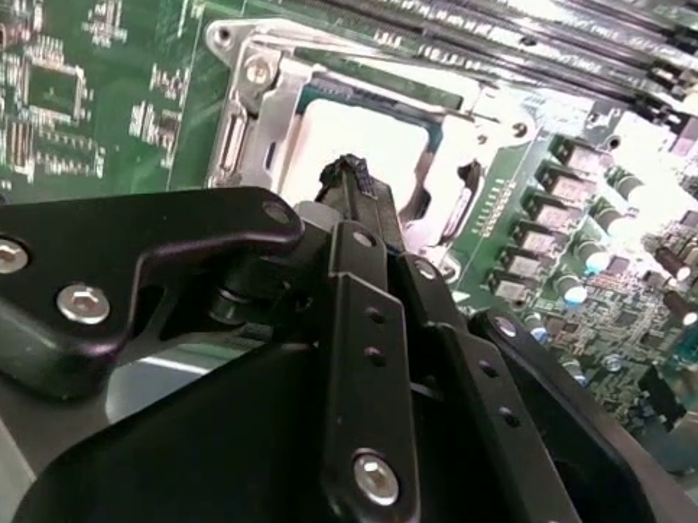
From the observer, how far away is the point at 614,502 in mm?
96

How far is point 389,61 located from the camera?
16.6 cm

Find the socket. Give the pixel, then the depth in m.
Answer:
(243,123), 0.170 m

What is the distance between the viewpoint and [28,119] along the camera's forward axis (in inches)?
6.67

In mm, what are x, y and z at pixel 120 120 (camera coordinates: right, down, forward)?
(-71, -44, 172)

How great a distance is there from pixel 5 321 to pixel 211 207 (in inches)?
1.81

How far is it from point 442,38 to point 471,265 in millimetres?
82

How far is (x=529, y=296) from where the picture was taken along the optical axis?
0.720 feet

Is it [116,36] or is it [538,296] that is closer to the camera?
[116,36]

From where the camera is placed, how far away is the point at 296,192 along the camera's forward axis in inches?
7.09

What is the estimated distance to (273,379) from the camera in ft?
0.273

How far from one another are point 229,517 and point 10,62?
6.18 inches

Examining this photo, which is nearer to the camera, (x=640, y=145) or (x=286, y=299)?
(x=286, y=299)

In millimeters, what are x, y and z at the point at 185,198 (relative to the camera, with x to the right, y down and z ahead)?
(-30, -12, 103)

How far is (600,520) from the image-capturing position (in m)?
0.097

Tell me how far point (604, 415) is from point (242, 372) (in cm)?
7.2

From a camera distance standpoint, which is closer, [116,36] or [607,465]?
[607,465]

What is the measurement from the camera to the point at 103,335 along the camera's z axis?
0.069 m
